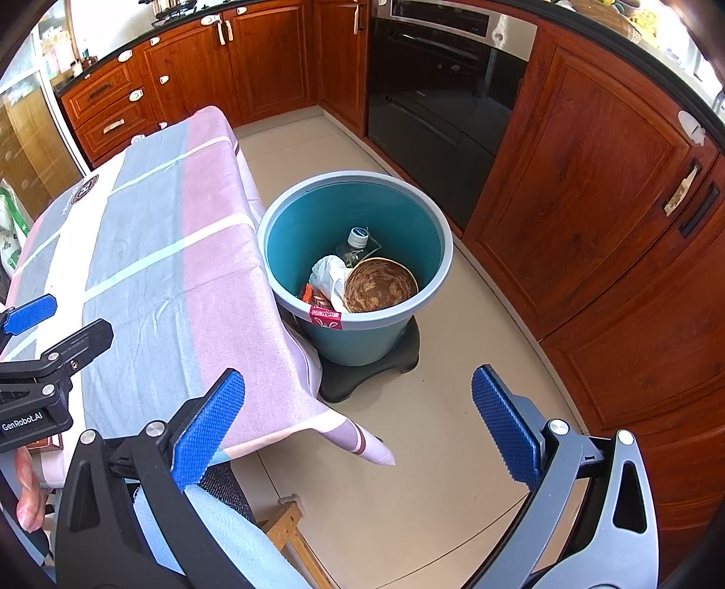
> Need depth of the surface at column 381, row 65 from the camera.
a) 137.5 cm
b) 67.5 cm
b
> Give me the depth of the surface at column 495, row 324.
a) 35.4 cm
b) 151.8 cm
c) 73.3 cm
c
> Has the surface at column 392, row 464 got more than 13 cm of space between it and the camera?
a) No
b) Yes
b
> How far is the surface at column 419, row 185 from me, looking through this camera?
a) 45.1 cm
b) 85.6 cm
b
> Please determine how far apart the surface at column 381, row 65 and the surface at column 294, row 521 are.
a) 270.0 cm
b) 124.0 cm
b
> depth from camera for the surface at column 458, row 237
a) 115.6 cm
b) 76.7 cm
b
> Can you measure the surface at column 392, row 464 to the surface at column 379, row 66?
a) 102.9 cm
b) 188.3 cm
a
